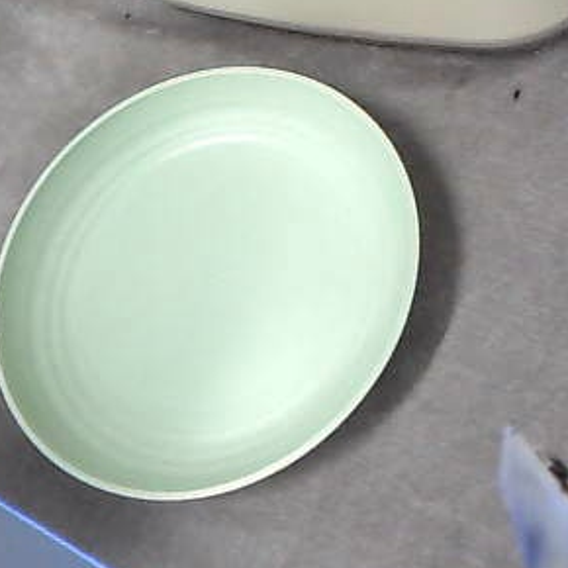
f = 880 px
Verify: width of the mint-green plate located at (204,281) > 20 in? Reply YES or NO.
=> NO
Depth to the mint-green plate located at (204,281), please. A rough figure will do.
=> 0.39 m
